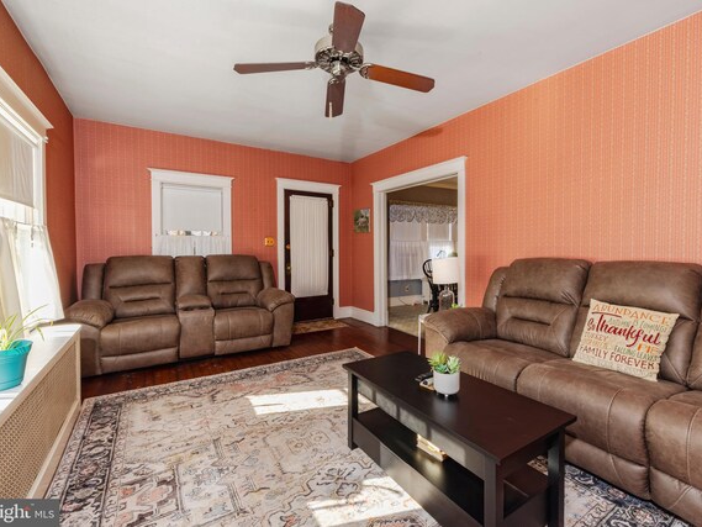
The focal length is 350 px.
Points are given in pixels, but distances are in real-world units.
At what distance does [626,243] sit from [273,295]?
11.5 ft

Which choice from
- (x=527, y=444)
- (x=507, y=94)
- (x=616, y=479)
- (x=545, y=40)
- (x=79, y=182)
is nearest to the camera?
(x=527, y=444)

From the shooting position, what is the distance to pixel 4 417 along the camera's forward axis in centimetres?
141

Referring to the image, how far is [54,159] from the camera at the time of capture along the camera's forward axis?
135 inches

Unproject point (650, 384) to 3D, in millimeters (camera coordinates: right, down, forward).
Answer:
(1562, 629, 1737)

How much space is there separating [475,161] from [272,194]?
2997 millimetres

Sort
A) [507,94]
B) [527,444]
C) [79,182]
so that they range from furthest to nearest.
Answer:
[79,182]
[507,94]
[527,444]

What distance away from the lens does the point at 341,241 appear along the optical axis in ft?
19.4

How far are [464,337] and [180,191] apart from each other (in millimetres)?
4030

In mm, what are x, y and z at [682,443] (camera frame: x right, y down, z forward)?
(1369, 742, 1369)

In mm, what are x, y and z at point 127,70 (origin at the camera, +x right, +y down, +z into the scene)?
(-1835, -1590, 2991)

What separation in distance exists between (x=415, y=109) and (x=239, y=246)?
300cm

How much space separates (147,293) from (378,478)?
3372 mm

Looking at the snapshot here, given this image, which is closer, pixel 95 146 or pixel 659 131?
pixel 659 131

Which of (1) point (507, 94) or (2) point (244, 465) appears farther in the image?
(1) point (507, 94)

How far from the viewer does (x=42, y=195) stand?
2994mm

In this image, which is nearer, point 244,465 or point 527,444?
point 527,444

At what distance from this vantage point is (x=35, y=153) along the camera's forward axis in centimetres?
293

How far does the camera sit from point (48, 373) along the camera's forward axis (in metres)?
2.00

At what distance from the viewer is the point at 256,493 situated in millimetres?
1752

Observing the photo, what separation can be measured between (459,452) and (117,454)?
196 cm

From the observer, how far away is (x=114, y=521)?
159 cm

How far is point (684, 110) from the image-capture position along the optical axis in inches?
85.4
